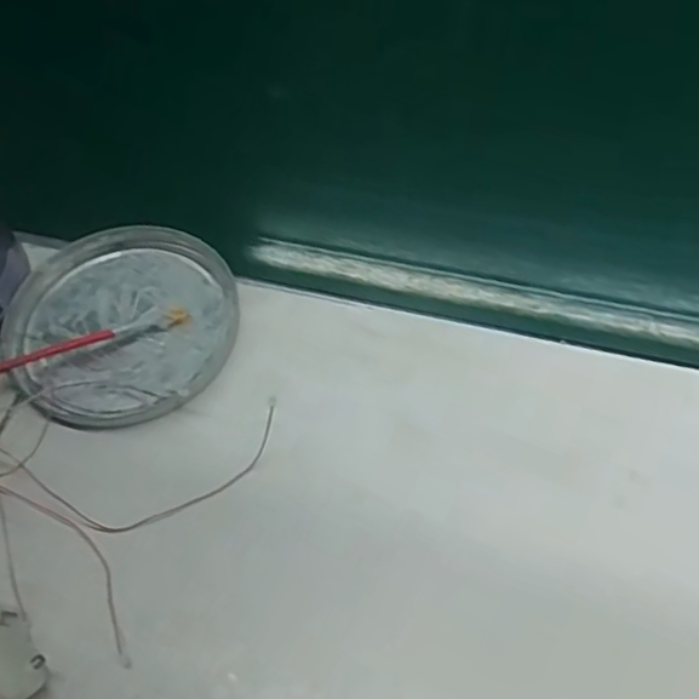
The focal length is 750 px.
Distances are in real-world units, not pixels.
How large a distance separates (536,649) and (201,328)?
24.1 centimetres

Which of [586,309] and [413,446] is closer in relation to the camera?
[413,446]

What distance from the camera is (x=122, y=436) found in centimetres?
37.4

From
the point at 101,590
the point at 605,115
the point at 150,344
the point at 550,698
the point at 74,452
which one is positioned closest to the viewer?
the point at 550,698

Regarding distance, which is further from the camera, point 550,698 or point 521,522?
point 521,522

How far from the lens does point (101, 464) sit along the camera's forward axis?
368mm

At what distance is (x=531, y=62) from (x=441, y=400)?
0.636m

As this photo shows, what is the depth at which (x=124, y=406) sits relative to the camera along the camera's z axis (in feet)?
1.291

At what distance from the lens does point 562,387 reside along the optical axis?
0.382 m

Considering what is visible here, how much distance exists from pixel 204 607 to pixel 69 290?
0.221 meters

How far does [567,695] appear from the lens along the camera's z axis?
0.298 meters

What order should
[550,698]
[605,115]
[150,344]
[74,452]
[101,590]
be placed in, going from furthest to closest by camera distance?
[605,115]
[150,344]
[74,452]
[101,590]
[550,698]

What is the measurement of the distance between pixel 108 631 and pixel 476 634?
159 mm

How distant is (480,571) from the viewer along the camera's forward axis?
1.066ft

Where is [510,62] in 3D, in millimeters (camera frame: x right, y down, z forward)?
(179, -319, 894)

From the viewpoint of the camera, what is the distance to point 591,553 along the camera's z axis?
0.334m

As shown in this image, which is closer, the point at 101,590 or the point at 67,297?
the point at 101,590

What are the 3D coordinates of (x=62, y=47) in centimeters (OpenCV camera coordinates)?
(-30.2, -31.4, 80.7)

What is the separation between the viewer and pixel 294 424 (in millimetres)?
359

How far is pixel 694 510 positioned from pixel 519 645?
0.106m

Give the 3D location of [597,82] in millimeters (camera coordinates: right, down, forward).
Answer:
(269, -288, 873)

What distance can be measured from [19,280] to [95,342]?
61 mm

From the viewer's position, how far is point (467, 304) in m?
0.424
